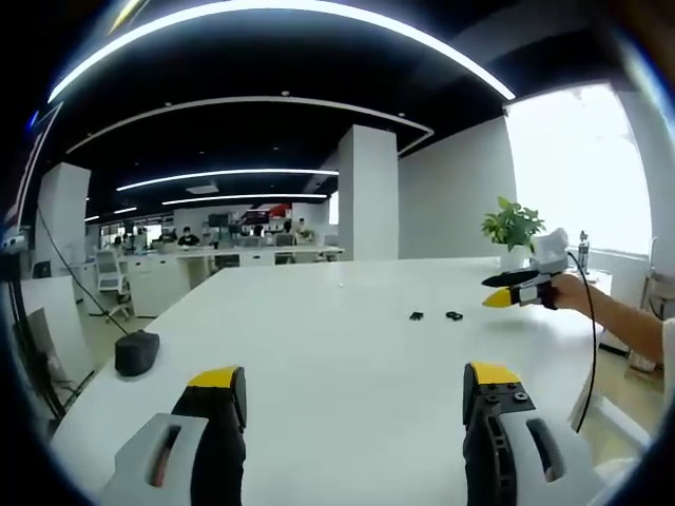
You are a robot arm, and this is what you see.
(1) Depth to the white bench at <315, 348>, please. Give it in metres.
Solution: 0.28 m
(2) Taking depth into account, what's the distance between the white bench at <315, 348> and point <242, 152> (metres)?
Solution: 4.57 m
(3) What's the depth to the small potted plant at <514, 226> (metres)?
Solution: 0.84 m
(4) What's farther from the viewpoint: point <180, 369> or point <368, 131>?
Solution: point <368, 131>
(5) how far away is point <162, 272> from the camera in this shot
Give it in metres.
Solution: 1.74 m
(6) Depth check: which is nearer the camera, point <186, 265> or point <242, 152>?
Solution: point <186, 265>
